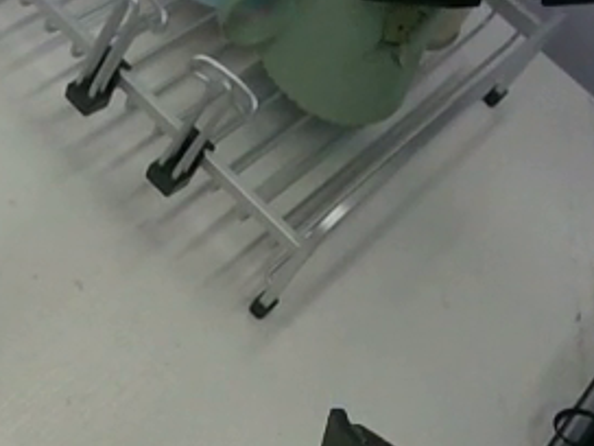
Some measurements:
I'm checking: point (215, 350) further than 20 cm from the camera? Yes
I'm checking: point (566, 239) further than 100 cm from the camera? No
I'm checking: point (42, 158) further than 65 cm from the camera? No
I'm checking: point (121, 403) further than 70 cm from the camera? No
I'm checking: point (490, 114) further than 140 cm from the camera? No
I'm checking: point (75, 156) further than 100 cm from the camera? No
